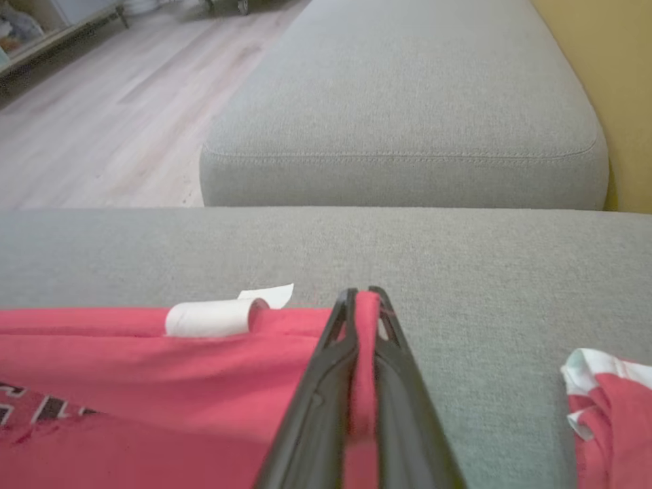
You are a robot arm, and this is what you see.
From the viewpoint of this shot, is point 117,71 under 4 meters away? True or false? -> true
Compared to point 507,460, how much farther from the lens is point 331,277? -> 0.10 meters
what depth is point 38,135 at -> 1.50 meters
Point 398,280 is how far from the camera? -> 0.23 meters
